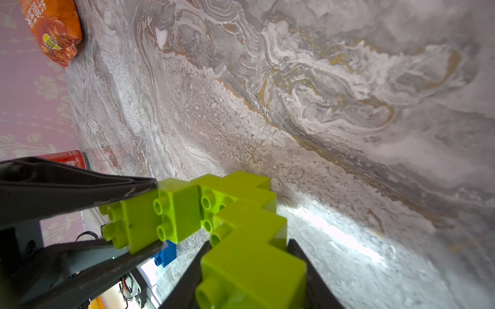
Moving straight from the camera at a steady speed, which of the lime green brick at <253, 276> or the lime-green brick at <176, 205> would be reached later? the lime-green brick
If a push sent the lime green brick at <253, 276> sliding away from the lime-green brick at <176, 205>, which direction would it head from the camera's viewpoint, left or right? right
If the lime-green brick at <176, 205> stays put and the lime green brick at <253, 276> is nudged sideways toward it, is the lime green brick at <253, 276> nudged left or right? left
